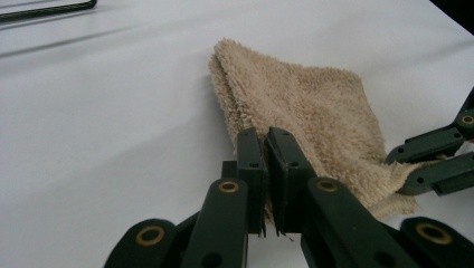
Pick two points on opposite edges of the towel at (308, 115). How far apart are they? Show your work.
Physical span ≈ 13.6 cm
Edges: (209, 64), (412, 170)
Span in pixels = √((412 - 209)² + (170 - 64)²) = 229 px
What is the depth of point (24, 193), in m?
0.112
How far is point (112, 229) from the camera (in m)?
0.116
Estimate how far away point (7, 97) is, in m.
0.129
